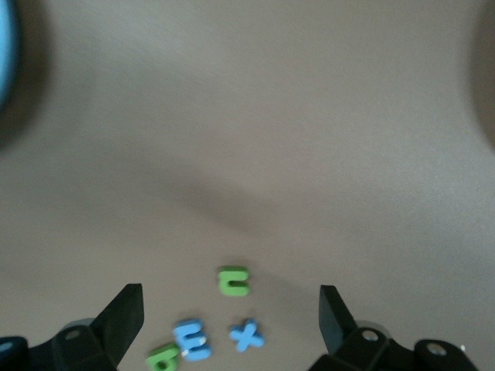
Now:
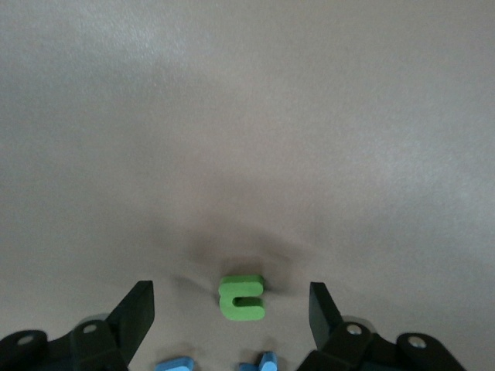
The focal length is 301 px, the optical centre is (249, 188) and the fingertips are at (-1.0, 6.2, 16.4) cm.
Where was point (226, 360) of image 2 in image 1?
[222, 322]
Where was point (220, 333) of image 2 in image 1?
[219, 304]
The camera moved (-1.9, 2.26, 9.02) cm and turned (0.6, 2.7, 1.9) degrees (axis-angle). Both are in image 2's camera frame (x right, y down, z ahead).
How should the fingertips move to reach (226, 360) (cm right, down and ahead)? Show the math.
Match in image 1: (222, 322)
Lens distortion: small
With the camera's turn undone = (222, 322) rotated by (-0.6, -2.7, -1.9) degrees = (212, 328)
Disparity in y = 328 - 360 = -32 px
Pixels from centre = 328 - 188 = 140 px
Depth = (focal length × move down - pixels from centre × move ahead) / disparity = (301 × 2.26 - 140 × 9.02) / (-32) = (680.26 - 1262.8) / (-32) = -582.54 / (-32) = 18.2 cm
Right of the camera = (x - centre x) × depth / focal length = (226 - 249) × 18.2 / 301 = -1.4 cm
Down from the camera = (y - centre y) × depth / focal length = (360 - 188) × 18.2 / 301 = 10.4 cm
Offset = (right, down, depth) - fingertips = (-1.4, 10.4, 18.2) - (-1.0, 6.2, 16.4) = (-0.4, 4.2, 1.8) cm
Is that point where the fingertips would close? no
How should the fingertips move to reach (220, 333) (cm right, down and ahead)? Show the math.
Match in image 1: (219, 304)
Lens distortion: small
With the camera's turn undone = (219, 304) rotated by (-0.6, -2.7, -1.9) degrees = (208, 309)
Disparity in y = 309 - 333 = -24 px
Pixels from centre = 309 - 188 = 121 px
Depth = (focal length × move down - pixels from centre × move ahead) / disparity = (301 × 2.26 - 121 × 9.02) / (-24) = (680.26 - 1091.42) / (-24) = -411.16 / (-24) = 17.1 cm
Right of the camera = (x - centre x) × depth / focal length = (220 - 249) × 17.1 / 301 = -1.6 cm
Down from the camera = (y - centre y) × depth / focal length = (333 - 188) × 17.1 / 301 = 8.2 cm
Offset = (right, down, depth) - fingertips = (-1.6, 8.2, 17.1) - (-1.0, 6.2, 16.4) = (-0.6, 2.0, 0.7) cm
Is that point where the fingertips would close? no
